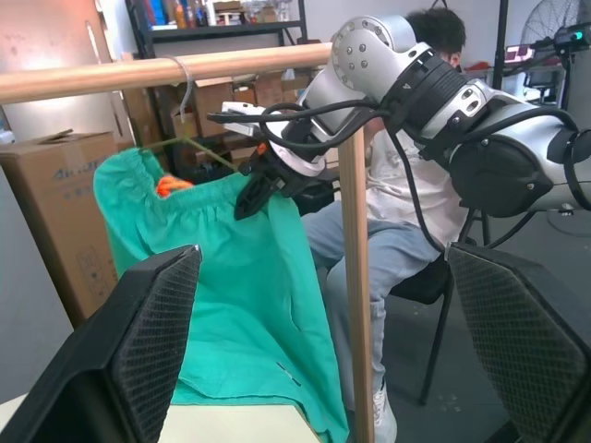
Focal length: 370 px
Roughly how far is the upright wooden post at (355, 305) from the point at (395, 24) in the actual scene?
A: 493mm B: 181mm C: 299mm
A: 493mm
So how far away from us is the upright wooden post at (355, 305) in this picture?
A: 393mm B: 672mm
B: 672mm
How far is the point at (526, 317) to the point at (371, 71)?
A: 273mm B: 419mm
A: 273mm
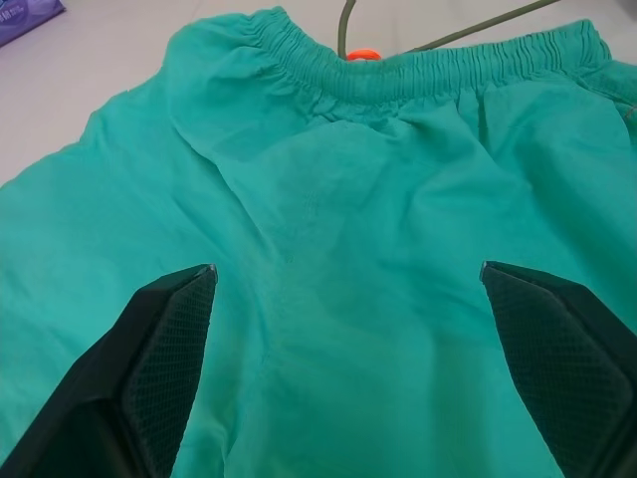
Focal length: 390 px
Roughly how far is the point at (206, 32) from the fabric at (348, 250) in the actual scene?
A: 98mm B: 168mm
B: 168mm
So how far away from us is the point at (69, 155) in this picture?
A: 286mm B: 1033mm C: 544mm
A: 286mm
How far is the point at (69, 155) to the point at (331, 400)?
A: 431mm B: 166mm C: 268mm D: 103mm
C: 268mm
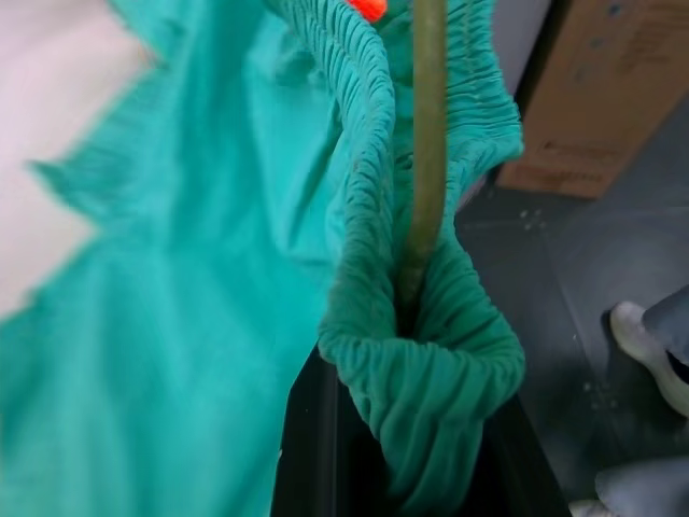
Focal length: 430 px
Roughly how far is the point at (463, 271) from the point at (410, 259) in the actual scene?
8mm.
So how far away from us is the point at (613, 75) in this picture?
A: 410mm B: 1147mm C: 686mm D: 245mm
C: 686mm
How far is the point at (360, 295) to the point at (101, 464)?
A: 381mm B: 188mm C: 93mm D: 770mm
B: 188mm
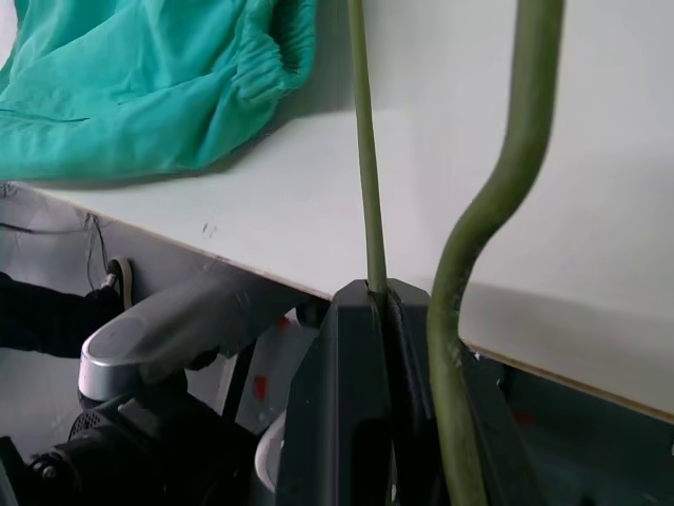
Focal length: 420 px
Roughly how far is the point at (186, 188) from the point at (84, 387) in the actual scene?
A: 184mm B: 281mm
B: 281mm
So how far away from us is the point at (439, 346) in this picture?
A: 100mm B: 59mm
B: 59mm
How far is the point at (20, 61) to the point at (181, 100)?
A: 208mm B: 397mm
A: 208mm
